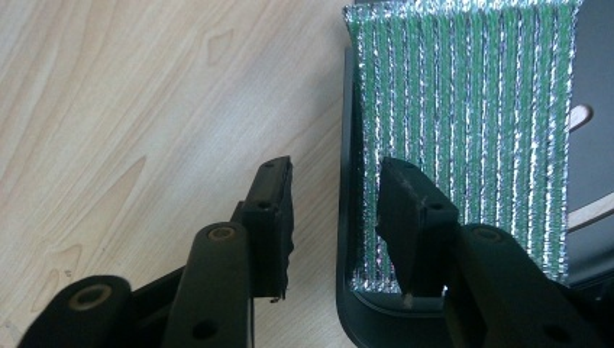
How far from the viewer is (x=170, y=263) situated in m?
0.181

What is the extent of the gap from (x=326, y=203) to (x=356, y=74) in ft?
0.229

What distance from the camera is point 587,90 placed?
0.136m

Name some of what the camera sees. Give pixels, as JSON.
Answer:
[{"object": "dark tray", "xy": [346, 218]}]

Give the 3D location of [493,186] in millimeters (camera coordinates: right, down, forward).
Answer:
(67, 4, 113)

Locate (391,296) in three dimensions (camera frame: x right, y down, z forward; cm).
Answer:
(4.1, 5.9, 15.2)

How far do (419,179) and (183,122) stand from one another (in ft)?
0.435

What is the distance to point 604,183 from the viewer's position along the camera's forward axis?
0.452 feet

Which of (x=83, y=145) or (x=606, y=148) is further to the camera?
(x=83, y=145)

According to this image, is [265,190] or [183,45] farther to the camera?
[183,45]

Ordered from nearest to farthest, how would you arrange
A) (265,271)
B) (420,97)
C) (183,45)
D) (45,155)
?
(265,271)
(420,97)
(183,45)
(45,155)

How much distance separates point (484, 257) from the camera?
0.207ft

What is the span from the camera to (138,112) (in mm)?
175

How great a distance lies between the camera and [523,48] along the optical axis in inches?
4.01

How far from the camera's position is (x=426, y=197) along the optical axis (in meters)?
0.078

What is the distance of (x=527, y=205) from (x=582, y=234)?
0.190 ft

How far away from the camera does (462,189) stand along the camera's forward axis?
0.378 ft

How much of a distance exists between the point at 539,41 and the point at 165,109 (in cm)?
16.9
